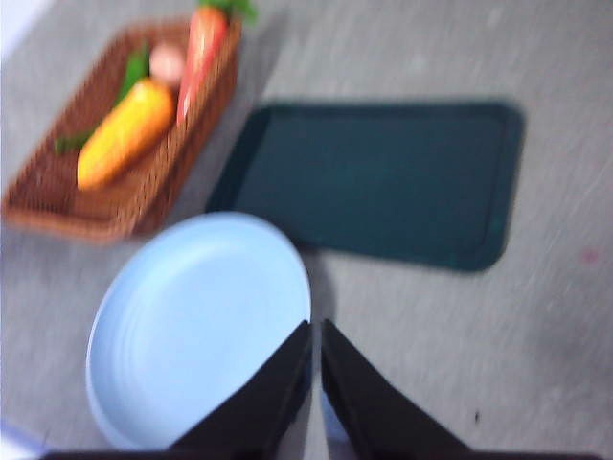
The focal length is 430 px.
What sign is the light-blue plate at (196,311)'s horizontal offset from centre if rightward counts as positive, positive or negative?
Negative
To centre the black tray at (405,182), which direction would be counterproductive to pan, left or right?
Left
